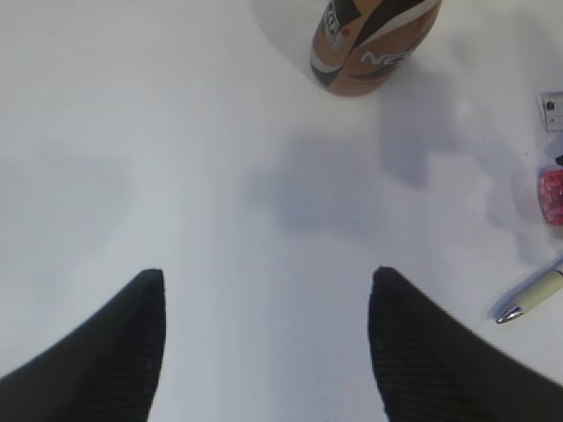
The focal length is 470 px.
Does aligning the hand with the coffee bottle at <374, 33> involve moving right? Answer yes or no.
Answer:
yes
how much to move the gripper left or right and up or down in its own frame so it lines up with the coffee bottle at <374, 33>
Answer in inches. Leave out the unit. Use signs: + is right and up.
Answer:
2.2, 2.2
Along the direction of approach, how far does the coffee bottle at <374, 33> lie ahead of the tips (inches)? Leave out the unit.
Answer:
6.2
